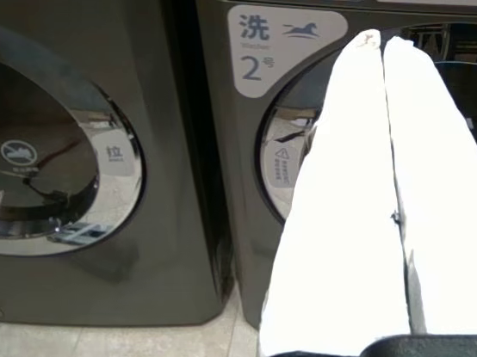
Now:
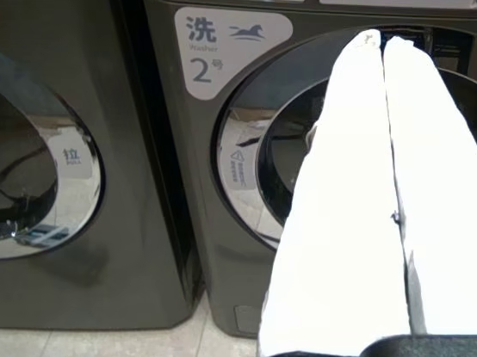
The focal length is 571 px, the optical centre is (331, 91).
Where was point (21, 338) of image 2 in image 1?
[52, 334]
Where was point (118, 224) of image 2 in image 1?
[155, 221]
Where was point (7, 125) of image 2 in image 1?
[50, 122]
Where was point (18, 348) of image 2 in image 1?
[49, 344]
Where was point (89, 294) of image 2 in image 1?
[122, 291]
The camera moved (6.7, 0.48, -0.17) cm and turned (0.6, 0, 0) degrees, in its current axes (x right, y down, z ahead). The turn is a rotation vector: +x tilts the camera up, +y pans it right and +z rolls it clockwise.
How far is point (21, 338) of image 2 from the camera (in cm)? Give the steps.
In image 1: (52, 334)
Lens distortion: small
Without the rotation = (52, 334) rotated by (-0.6, 0, 0) degrees = (51, 341)
Shift in x = 51 − 21 = 30 px
Pixels from centre = 51 − 331 = -280 px
Depth = (focal length × move right − pixels from centre × move ahead) ÷ shift = (571 × 6.7 − (-280) × (-0.17)) ÷ 30 = (3825.7 − 47.6) ÷ 30 = 3778.1 ÷ 30 = 125.9 cm
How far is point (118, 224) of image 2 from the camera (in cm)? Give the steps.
In image 1: (155, 221)
Lens distortion: small
Without the rotation = (155, 221) rotated by (-0.6, 0, 0) degrees = (155, 227)
Shift in x = 155 − 118 = 37 px
Pixels from centre = 155 − 331 = -176 px
Depth = (focal length × move right − pixels from centre × move ahead) ÷ shift = (571 × 6.7 − (-176) × (-0.17)) ÷ 37 = (3825.7 − 29.92) ÷ 37 = 3795.78 ÷ 37 = 102.6 cm
